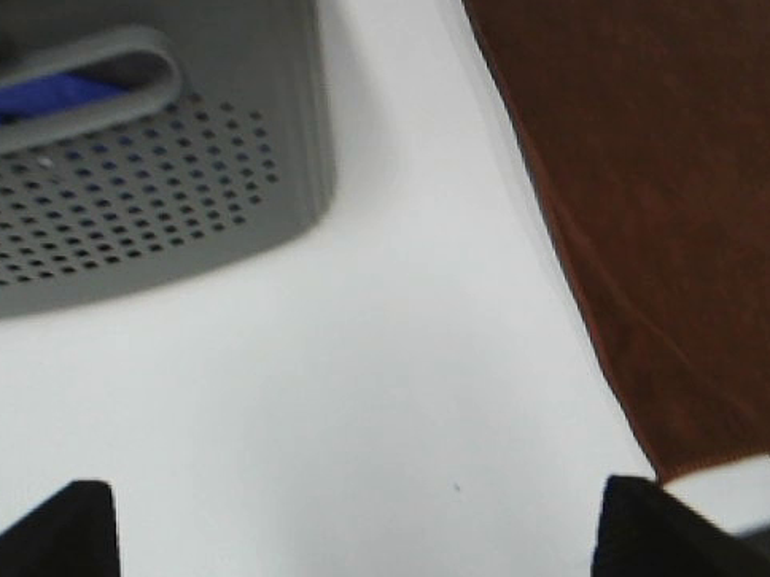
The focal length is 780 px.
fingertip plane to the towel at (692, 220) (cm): 29
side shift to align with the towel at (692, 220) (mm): 175 to the right
